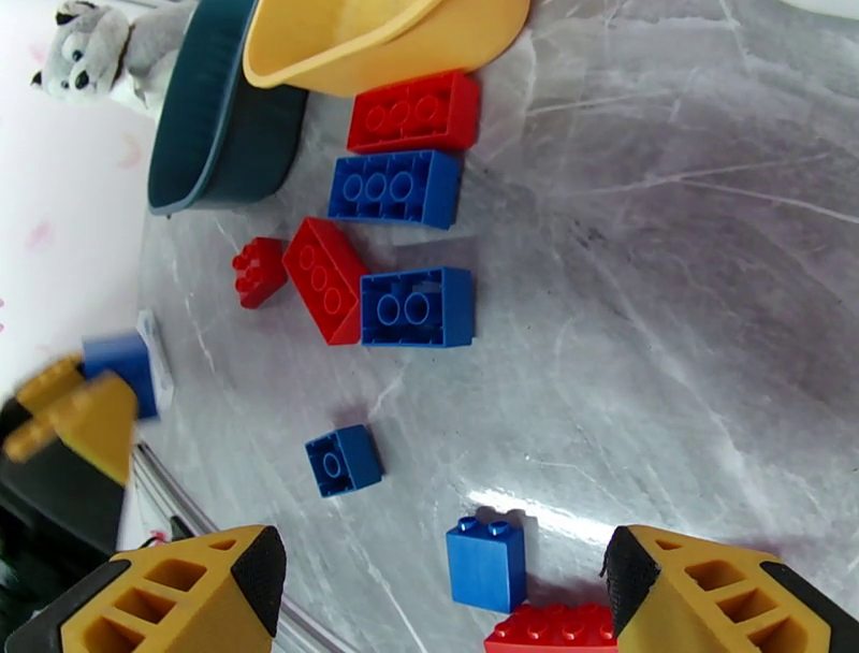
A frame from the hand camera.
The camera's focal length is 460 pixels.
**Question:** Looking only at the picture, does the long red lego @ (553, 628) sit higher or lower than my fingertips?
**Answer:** Lower

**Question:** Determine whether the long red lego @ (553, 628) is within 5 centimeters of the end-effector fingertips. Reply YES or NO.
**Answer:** NO

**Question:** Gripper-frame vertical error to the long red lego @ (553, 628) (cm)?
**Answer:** Down 9.1 centimeters

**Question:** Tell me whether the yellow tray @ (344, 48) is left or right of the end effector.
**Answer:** Left

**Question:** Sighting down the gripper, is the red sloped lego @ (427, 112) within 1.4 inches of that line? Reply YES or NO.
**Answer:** NO

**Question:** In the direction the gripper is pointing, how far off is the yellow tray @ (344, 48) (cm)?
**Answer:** Around 12.6 centimeters

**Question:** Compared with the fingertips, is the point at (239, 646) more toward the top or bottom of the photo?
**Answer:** Bottom

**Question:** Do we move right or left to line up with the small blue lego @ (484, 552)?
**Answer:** Right

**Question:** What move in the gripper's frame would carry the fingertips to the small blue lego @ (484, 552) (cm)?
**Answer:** Right 1.6 centimeters / down 7.9 centimeters / forward 5.4 centimeters

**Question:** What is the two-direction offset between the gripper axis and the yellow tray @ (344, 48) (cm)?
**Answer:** Left 4.0 centimeters / up 11.4 centimeters

